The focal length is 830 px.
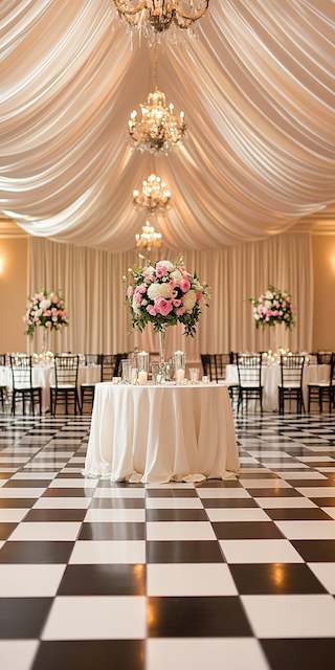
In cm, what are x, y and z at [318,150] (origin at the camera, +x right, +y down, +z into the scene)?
(144, -176, 790)

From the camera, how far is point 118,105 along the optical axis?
9023 millimetres

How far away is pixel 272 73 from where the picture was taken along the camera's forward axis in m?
6.85

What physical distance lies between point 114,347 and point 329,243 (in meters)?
5.05

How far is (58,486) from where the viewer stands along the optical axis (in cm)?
605

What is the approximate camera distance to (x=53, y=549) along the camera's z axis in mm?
4156

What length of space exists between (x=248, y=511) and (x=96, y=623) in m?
2.18

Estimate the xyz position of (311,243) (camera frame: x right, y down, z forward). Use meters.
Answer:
(3.02, -1.92, 17.47)

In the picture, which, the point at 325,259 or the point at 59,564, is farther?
the point at 325,259

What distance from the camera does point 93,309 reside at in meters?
17.5

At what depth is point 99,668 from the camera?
262cm

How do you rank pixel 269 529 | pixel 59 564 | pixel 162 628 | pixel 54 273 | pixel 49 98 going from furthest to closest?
pixel 54 273
pixel 49 98
pixel 269 529
pixel 59 564
pixel 162 628

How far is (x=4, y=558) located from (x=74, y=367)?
9.07 m

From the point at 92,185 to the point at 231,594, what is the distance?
8.50 meters

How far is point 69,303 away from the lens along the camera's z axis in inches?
687

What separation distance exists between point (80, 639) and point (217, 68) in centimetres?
600

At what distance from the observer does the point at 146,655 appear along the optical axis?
2.73m

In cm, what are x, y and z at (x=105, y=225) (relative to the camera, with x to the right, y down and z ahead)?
(-105, -185, 1402)

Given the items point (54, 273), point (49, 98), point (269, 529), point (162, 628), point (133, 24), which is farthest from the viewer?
point (54, 273)

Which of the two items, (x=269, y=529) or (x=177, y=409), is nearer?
(x=269, y=529)

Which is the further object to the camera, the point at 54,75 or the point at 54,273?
the point at 54,273

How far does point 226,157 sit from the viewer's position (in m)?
9.91

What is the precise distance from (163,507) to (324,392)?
968 centimetres
